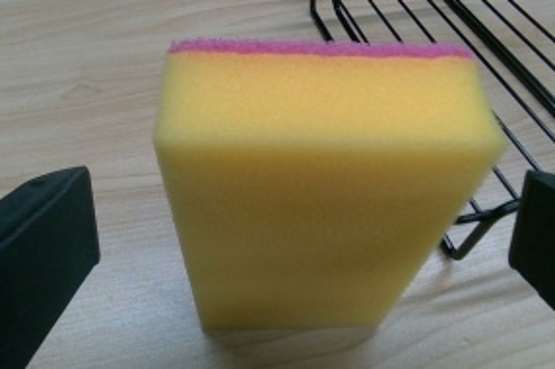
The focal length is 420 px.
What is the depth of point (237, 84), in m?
0.088
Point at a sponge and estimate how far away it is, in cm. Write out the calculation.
Location: (330, 142)
Opposite edges: (163, 183), (480, 183)
Span in the image = 480 - 163 = 317 px
Real span: about 6.7 cm
Distance = focal length * real span / span in the image = 420 * 6.7 / 317 = 8.9 cm
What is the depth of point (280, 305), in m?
0.143
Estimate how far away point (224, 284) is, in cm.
12.7
